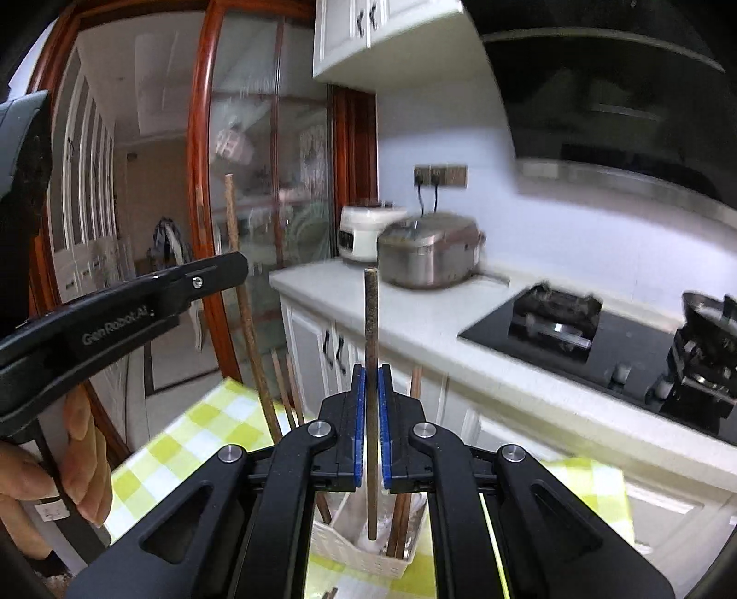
* **depth to pixel (443, 361):** 0.51 m.
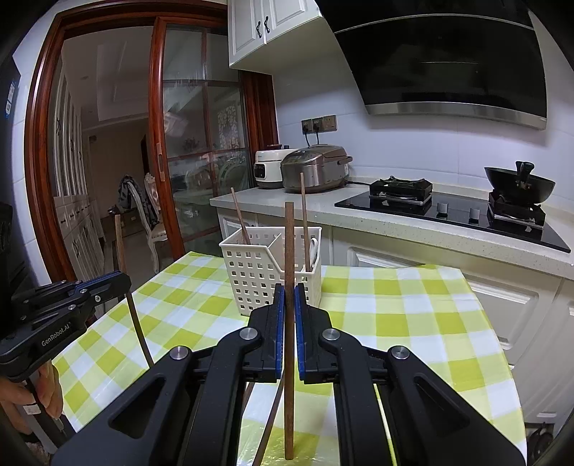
* **depth to pixel (451, 169):** 0.79 m.
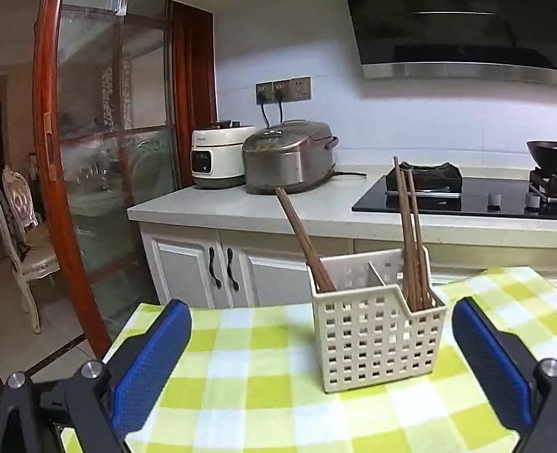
* **depth to pixel (401, 151):** 1.12 m.
